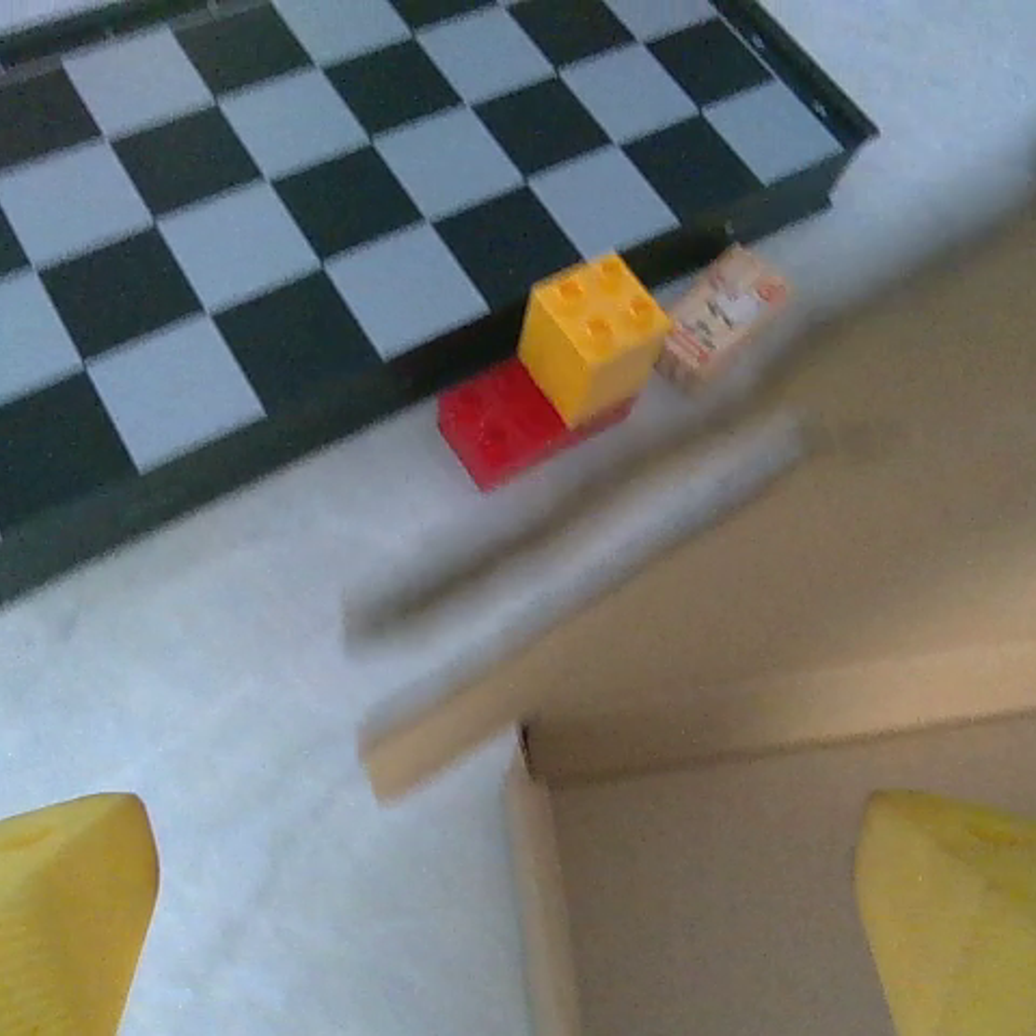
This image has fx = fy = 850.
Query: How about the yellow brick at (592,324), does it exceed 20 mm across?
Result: Yes.
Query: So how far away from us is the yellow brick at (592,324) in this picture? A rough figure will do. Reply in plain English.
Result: It's about 254 mm away.
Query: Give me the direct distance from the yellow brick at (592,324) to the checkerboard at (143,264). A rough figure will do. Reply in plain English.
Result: I'd say 143 mm.
